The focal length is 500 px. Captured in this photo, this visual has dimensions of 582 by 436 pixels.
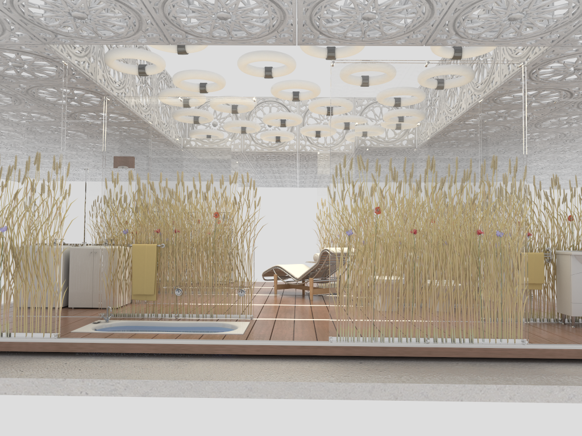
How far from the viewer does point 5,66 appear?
472cm

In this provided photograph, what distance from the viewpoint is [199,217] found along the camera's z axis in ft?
19.3

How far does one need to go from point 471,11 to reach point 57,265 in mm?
4221

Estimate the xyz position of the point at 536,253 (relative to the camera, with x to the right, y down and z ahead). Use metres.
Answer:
(2.78, 0.40, 5.72)

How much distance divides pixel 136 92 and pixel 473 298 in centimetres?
568

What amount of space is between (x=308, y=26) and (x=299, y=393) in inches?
121

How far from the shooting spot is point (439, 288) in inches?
180

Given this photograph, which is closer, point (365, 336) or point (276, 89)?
point (365, 336)

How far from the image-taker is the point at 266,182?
16797 millimetres

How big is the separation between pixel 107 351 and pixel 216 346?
3.31 feet

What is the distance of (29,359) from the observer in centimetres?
452

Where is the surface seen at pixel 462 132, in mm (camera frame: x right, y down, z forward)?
(1577, -787, 4637)

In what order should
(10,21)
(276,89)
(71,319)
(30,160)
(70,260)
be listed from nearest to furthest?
1. (10,21)
2. (30,160)
3. (71,319)
4. (70,260)
5. (276,89)

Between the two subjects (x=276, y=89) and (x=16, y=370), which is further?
(x=276, y=89)

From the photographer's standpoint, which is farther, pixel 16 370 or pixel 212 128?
pixel 212 128

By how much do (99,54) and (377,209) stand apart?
4.00 m

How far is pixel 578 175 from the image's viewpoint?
5.85 meters

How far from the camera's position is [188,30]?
4507 millimetres

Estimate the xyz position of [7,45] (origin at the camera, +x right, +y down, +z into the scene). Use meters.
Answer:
(-2.75, -1.68, 4.90)

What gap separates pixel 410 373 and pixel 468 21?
3292 millimetres

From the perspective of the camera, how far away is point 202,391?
3906 mm

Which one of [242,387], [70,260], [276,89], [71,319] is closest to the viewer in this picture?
[242,387]

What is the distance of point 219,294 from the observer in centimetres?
586
